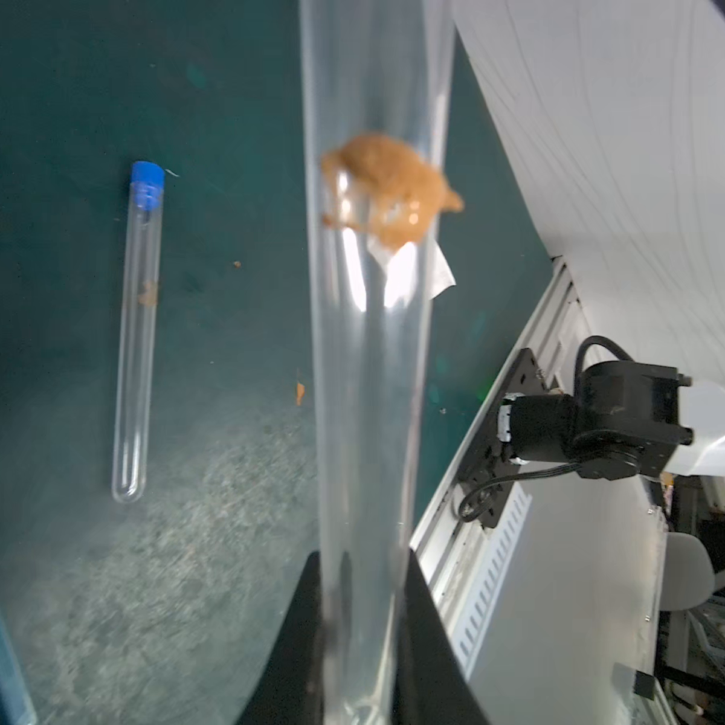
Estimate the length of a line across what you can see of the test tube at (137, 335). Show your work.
Actual size: about 16.0 cm
Endpoints: (126, 501), (149, 162)
Apparent size = sqrt((149 - 126)^2 + (501 - 162)^2) = 340 px
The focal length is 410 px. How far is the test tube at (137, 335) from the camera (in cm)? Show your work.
Depth = focal length * actual size / apparent size = 410 * 16.0 / 340 = 19.3 cm
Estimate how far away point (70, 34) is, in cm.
20.4
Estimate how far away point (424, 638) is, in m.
0.06
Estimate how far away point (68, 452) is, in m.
0.18
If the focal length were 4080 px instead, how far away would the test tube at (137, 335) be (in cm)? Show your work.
Depth = focal length * actual size / apparent size = 4080 * 16.0 / 340 = 192.0 cm
